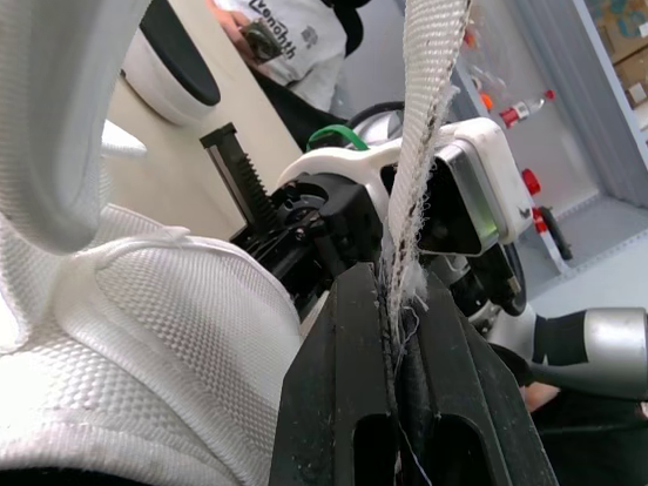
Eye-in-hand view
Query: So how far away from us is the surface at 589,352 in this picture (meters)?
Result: 0.317 m
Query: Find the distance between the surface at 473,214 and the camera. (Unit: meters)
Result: 0.153 m
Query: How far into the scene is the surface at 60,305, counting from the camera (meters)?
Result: 0.073 m
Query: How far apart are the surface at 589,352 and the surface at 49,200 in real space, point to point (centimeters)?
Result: 34.8 cm
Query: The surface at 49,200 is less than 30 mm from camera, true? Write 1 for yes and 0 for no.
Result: 0
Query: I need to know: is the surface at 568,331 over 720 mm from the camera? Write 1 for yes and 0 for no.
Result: 0
